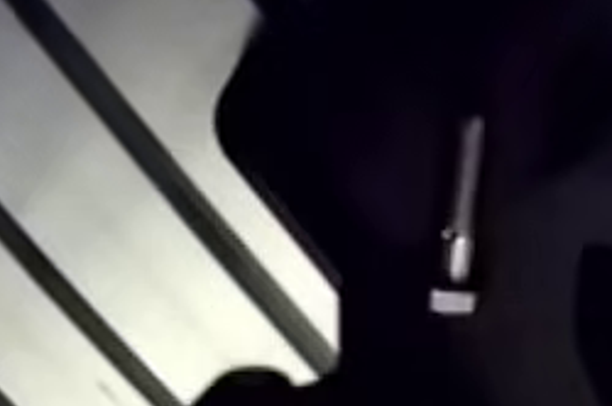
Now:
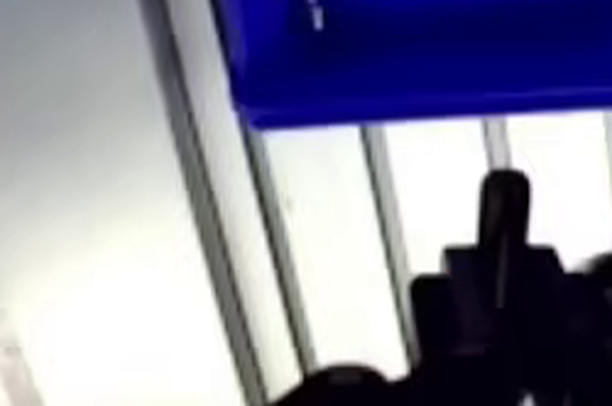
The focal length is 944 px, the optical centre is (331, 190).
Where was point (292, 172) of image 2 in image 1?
out of view
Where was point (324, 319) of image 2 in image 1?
out of view
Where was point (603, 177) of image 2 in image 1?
out of view
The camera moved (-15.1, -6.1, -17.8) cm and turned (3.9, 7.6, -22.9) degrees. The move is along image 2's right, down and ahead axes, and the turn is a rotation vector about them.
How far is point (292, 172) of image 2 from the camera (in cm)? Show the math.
In image 1: out of view, so can't triangulate
Estimated depth ≈ 39.6 cm
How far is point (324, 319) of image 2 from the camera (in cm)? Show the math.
In image 1: out of view, so can't triangulate
Estimated depth ≈ 41.8 cm
